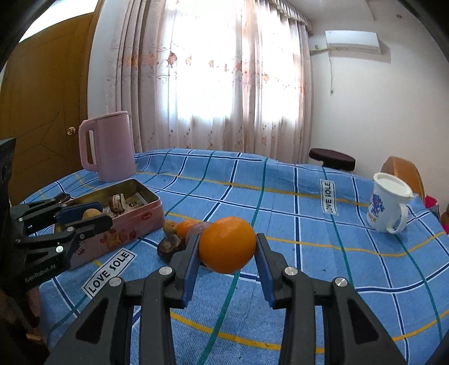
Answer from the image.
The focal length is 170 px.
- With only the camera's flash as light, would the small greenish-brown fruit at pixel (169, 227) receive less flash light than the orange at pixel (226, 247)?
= yes
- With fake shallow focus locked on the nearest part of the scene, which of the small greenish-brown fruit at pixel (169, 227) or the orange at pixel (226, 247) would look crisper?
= the orange
